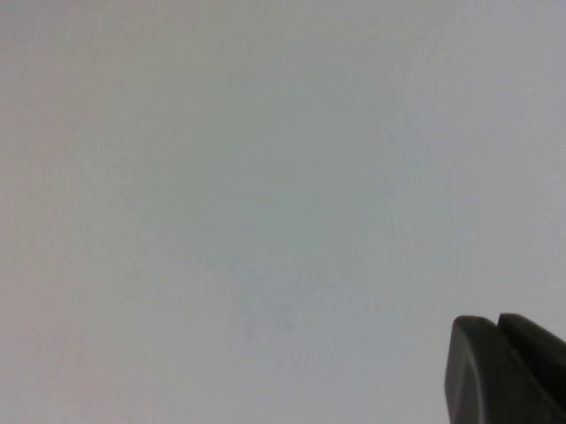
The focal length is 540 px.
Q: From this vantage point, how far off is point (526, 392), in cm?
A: ~8.2 centimetres.
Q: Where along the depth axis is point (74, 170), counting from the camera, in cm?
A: ~45.4 centimetres.
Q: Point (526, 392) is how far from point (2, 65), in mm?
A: ~498 millimetres.
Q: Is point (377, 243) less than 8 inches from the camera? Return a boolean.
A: False
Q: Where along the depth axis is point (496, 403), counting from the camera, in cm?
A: ~8.0 centimetres.
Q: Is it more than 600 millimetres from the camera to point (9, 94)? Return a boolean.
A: False
